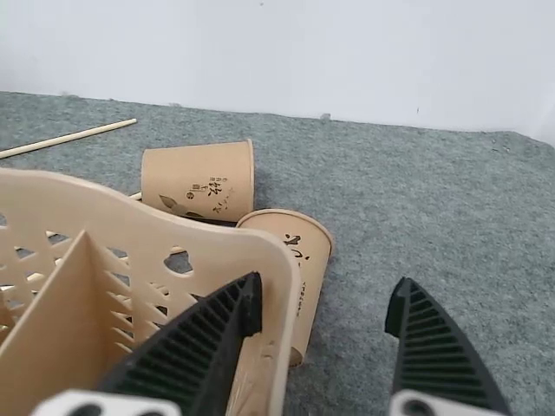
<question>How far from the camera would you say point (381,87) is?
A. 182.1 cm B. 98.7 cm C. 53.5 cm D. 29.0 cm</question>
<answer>C. 53.5 cm</answer>
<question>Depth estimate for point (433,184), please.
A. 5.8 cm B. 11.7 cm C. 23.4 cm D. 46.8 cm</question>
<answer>D. 46.8 cm</answer>
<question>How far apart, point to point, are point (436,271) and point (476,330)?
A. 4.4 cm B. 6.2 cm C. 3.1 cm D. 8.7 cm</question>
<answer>B. 6.2 cm</answer>
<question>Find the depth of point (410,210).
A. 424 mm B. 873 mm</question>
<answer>A. 424 mm</answer>
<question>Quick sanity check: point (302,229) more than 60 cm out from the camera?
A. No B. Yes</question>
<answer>A. No</answer>
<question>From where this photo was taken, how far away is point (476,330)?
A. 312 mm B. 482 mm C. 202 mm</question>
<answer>A. 312 mm</answer>
